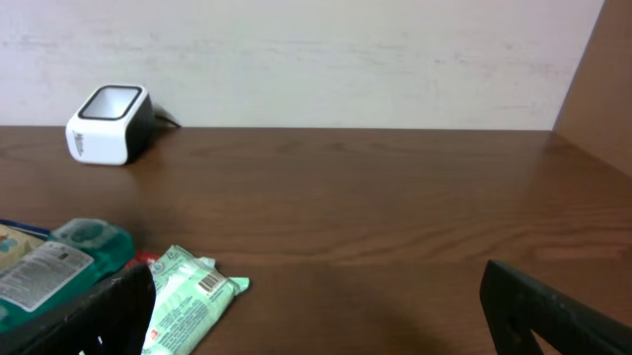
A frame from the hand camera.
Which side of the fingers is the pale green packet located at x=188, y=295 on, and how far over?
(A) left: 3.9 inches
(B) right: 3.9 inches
A

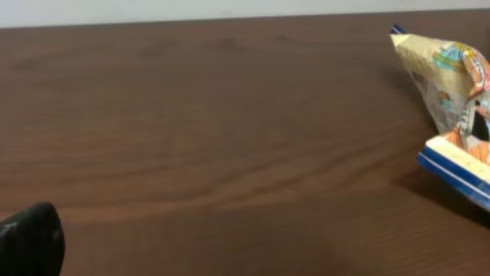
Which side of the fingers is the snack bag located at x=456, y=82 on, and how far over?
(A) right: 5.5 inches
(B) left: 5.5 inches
A

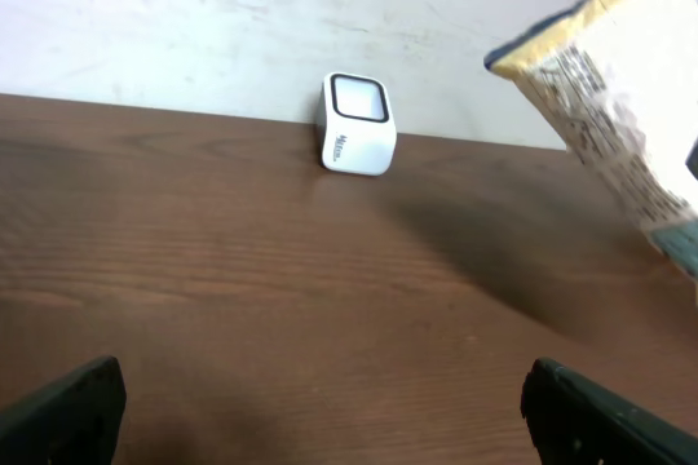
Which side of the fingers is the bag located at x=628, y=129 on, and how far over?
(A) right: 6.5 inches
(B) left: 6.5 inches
A

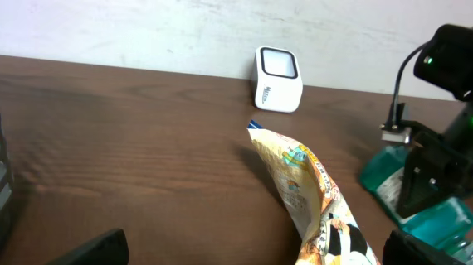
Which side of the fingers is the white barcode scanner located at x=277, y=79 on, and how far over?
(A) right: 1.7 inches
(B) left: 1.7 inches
A

